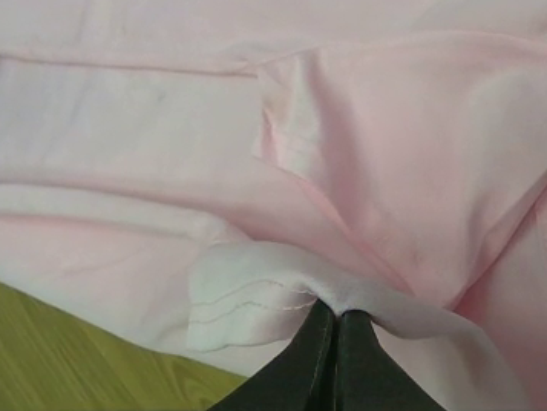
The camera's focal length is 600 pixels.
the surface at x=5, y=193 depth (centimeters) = 46
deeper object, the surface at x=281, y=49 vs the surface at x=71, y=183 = surface at x=71, y=183
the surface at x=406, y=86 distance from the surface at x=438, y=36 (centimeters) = 3
